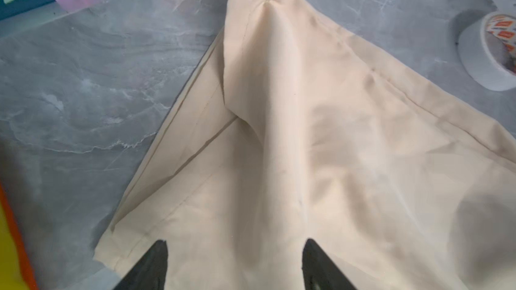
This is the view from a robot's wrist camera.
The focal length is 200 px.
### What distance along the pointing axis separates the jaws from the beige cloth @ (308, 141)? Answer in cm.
Estimated 11 cm.

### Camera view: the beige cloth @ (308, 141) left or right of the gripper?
I'd say right.

